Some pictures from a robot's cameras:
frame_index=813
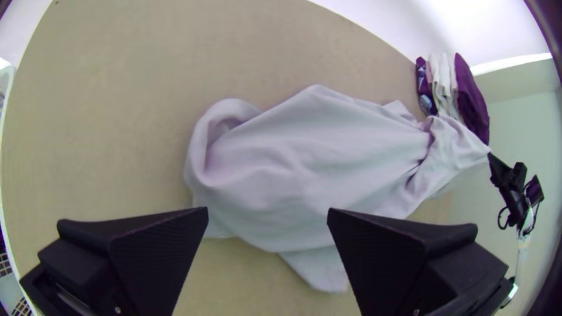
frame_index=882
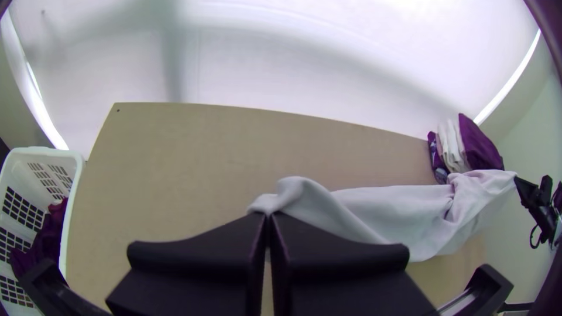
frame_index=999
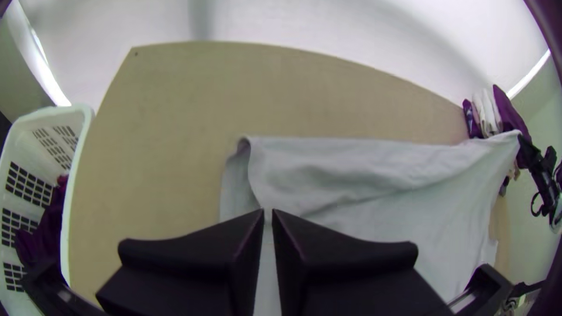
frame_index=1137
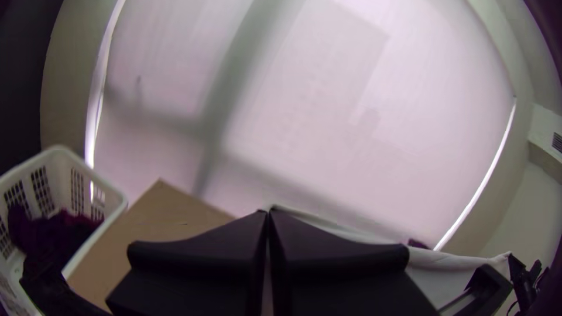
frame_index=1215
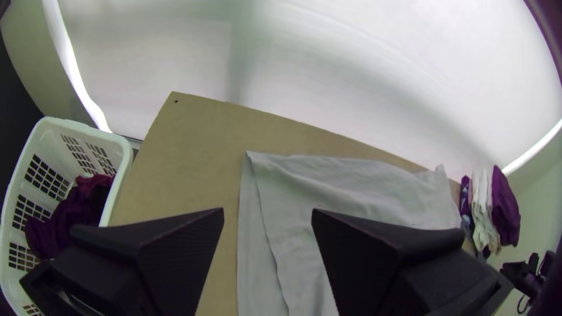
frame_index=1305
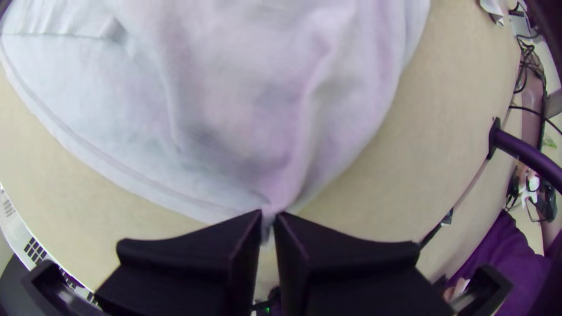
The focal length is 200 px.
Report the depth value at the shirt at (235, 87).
About 101 mm from the camera.
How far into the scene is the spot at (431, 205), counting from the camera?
Its depth is about 160 mm.
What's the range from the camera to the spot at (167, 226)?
It's about 132 mm away.
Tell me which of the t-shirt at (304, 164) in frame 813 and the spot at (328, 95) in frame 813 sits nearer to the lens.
The t-shirt at (304, 164) in frame 813, it seems.
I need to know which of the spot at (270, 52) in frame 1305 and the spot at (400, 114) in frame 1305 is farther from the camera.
I think the spot at (400, 114) in frame 1305.
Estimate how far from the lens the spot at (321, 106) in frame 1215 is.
Somewhere near 458 mm.
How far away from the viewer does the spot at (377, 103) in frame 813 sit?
Somewhere near 335 mm.
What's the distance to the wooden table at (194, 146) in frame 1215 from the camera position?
It's 339 mm away.
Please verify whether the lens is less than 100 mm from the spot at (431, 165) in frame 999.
No
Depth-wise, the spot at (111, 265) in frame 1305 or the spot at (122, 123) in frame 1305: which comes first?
Pretty sure it's the spot at (122, 123) in frame 1305.
